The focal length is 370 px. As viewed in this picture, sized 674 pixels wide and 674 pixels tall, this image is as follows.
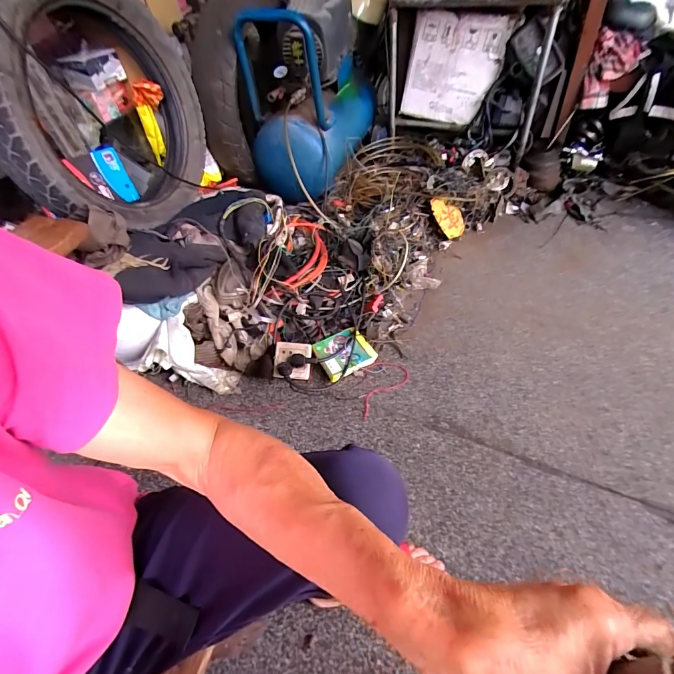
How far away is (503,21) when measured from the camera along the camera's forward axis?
1152 mm

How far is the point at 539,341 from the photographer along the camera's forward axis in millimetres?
906

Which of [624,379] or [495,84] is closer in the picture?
[624,379]

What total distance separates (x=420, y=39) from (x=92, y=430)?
1.54 meters

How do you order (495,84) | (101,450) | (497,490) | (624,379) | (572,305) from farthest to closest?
(495,84), (572,305), (624,379), (497,490), (101,450)

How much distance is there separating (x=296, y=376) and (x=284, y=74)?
3.087ft

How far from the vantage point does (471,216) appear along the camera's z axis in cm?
123.4

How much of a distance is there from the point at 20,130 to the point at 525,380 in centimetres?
115.7

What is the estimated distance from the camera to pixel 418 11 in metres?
1.21

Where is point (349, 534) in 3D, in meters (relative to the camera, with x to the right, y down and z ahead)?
(0.007, 0.115, 0.216)

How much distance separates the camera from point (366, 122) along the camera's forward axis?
1.46 m

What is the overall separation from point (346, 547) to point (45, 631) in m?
0.22

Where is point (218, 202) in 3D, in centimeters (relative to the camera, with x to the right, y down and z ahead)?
(-35.4, -40.0, 111.1)

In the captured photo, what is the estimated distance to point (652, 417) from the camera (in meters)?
0.77

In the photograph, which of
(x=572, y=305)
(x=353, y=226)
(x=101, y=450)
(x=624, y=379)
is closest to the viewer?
(x=101, y=450)

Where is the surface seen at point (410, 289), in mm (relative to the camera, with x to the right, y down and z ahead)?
(211, -137, 1063)

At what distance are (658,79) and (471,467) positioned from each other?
1307 millimetres

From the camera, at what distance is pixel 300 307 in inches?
38.67

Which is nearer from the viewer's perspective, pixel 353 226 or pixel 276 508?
pixel 276 508

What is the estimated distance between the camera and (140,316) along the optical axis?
0.87m

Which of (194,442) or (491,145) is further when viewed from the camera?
(491,145)

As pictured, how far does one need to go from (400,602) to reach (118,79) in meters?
1.34

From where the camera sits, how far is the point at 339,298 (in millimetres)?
1004
